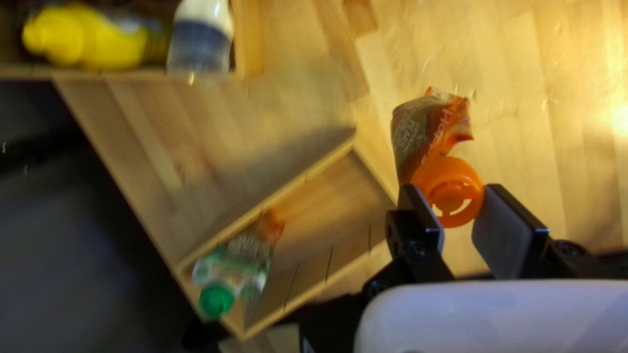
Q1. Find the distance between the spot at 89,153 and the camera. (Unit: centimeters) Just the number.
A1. 64.3

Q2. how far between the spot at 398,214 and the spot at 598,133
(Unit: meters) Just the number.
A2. 0.353

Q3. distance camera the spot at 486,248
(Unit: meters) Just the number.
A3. 0.149

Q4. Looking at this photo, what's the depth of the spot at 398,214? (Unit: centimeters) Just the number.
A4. 14.3

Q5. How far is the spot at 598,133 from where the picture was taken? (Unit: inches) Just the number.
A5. 14.3

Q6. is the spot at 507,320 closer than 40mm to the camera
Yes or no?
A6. no

